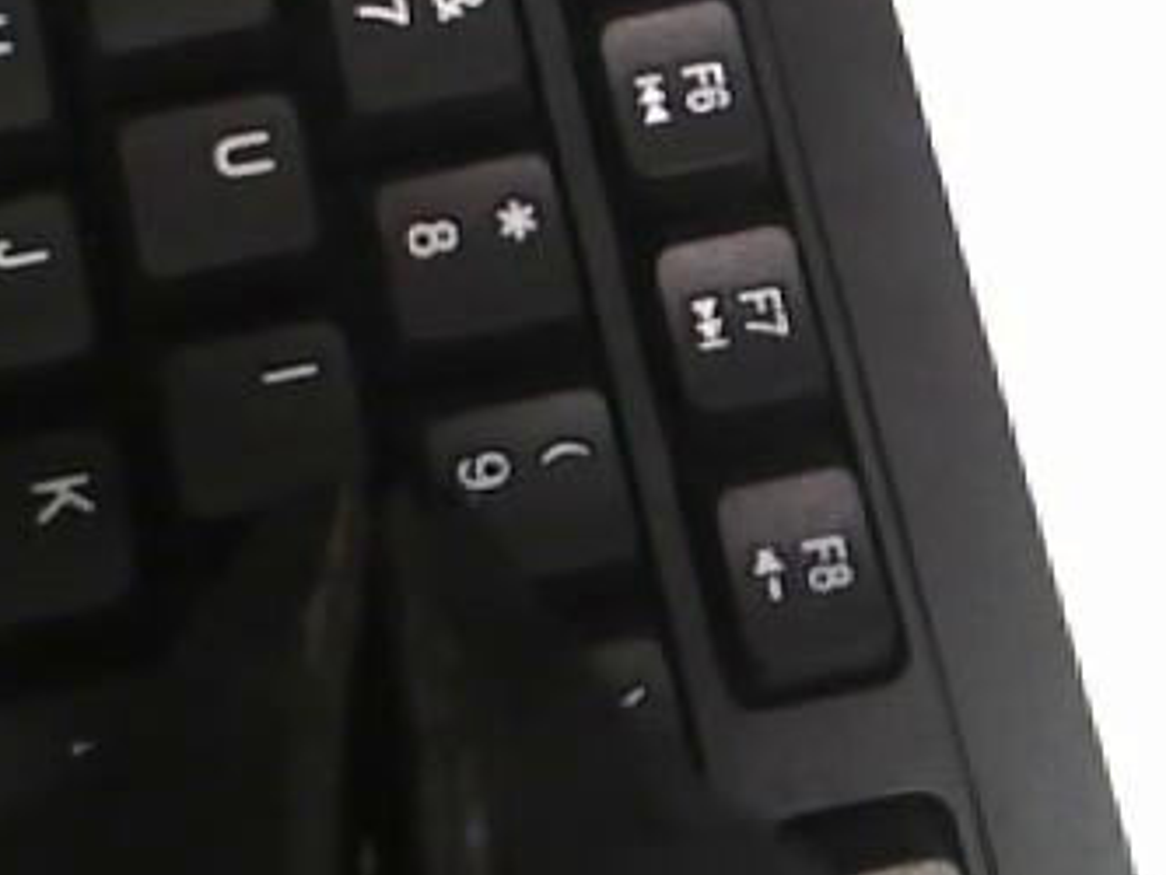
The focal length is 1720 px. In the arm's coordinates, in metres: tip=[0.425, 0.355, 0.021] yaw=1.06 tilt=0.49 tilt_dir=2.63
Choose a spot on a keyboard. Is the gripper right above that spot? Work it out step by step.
Keyboard: at (40, 8)
Where the gripper would land: (368, 678)
Error right in the image: about -0.028 m
Error up in the image: about 0.052 m
Image right, in the arm's axes = (cos(yaw), sin(yaw)) = (cos(1.06), sin(1.06)) = (0.489, 0.872)
Image up, in the arm's axes = (-sin(yaw), cos(yaw)) = (-0.872, 0.489)
Move = error right * image right + error up * image up = -0.028 * (0.489, 0.872) + 0.052 * (-0.872, 0.489) = (-0.059, 0.001) m
Goal = tip + move = (0.425, 0.355) + (-0.059, 0.001) = (0.366, 0.356) m
Length of the move = sqrt((-0.059)^2 + 0.001^2) = 0.059 m
Lined up (within 0.02 m)? 0.059 >= 0.02, so no
